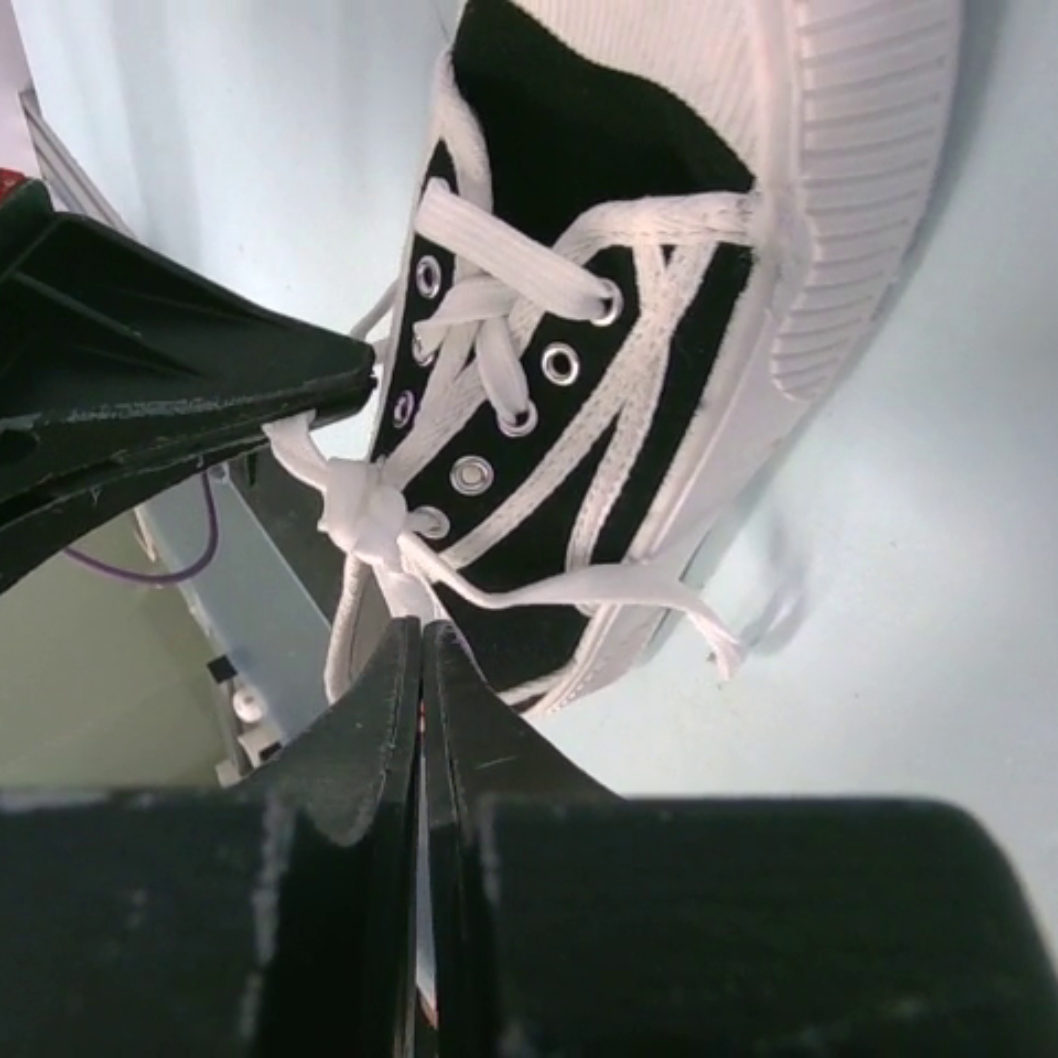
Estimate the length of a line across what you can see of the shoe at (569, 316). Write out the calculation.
Actual span ≈ 9.0 cm
Edges: (406, 249), (803, 413)
Span in the image = √((803 − 406)² + (413 − 249)²) = 430 px
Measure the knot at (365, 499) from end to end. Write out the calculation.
Actual span ≈ 2.1 cm
Edges: (356, 556), (371, 464)
Span in the image = √((371 − 356)² + (556 − 464)²) = 93 px
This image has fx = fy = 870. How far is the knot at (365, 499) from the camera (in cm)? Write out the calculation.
Depth = focal length × actual span / span in the image = 870 × 2.1 / 93 = 19.6 cm
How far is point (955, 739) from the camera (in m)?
0.188
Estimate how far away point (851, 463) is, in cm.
18.1
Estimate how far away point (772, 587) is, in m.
0.216
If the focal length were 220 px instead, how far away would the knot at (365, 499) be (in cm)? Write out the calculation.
Depth = focal length × actual span / span in the image = 220 × 2.1 / 93 = 5.0 cm
